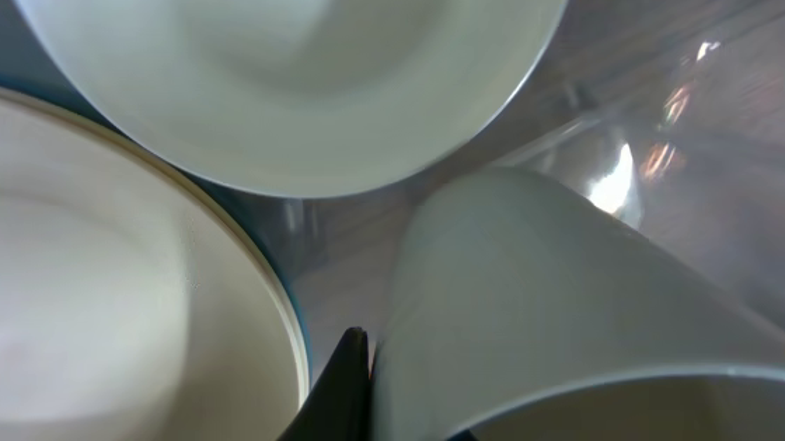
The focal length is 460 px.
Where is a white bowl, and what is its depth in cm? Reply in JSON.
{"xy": [300, 62], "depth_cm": 14.2}
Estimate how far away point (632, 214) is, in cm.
21.7
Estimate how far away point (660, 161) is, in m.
0.208
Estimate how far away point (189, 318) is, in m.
0.177
